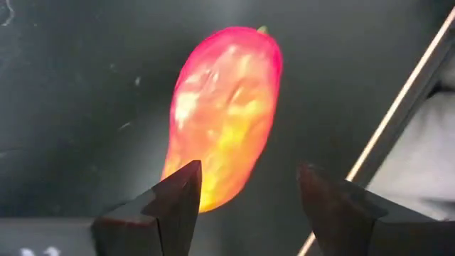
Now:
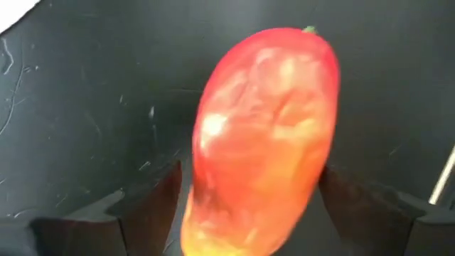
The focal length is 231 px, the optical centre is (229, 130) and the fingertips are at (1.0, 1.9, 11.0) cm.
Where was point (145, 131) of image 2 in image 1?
[130, 96]
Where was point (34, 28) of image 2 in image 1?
out of view
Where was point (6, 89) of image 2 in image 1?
[5, 39]
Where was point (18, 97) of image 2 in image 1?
[16, 49]
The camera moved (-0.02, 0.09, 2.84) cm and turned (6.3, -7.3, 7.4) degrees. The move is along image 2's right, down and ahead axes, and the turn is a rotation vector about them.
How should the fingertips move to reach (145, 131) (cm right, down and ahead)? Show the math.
Match in image 1: (130, 96)
Lens distortion: small
With the camera's turn undone = (130, 96) rotated by (-6.3, 7.3, -7.4) degrees = (162, 133)
Shift in x = 162 - 145 = 17 px
Pixels from centre = 162 - 229 = -67 px
Depth = (focal length * move right - pixels from centre * move ahead) / shift = (231 * (-0.02) - (-67) * 2.84) / 17 = (-4.62 - (-190.28)) / 17 = 185.66 / 17 = 10.9 cm
Right of the camera = (x - centre x) * depth / focal length = (145 - 229) * 10.9 / 231 = -4.0 cm
Down from the camera = (y - centre y) * depth / focal length = (131 - 130) * 10.9 / 231 = 0.0 cm
From the fingertips = (right, down, depth) - fingertips = (-4.0, 0.0, 10.9) - (1.0, 1.9, 11.0) = (-5.0, -1.9, -0.1) cm
Would closing now pinch that exact spot? maybe
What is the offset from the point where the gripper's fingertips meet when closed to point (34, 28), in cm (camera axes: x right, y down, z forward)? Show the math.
Match in image 1: out of view, so can't triangulate
Depth: about 9.9 cm
Right of the camera: about -8.5 cm
Down from the camera: about -4.4 cm
From the fingertips = (right, down, depth) - fingertips = (-8.5, -4.4, 9.9) - (1.0, 1.9, 11.0) = (-9.5, -6.3, -1.1) cm
Would closing now pinch that exact spot? no
